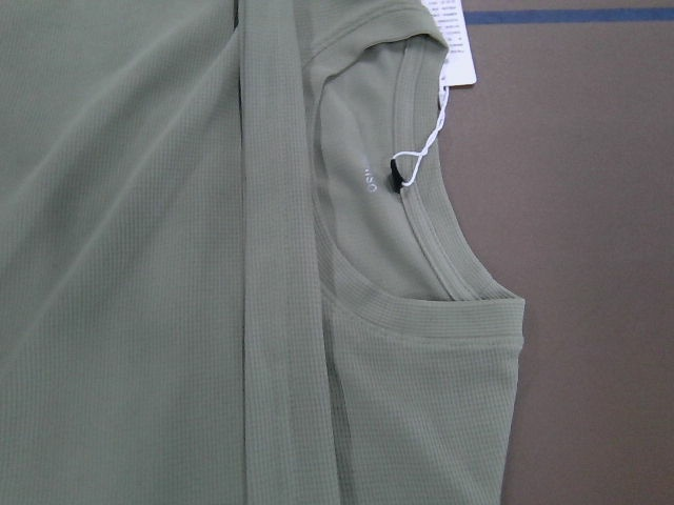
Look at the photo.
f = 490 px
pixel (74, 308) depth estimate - 10 inches
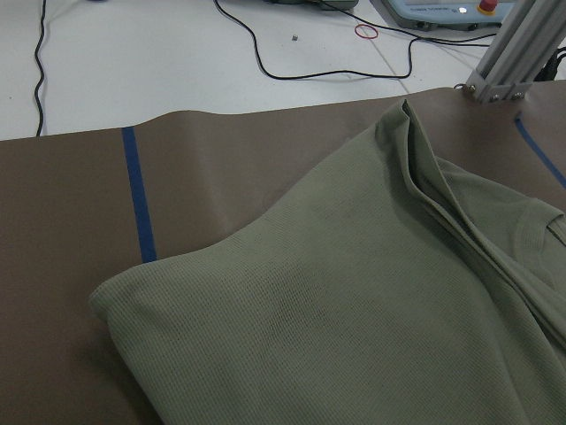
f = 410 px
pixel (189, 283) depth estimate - 11 inches
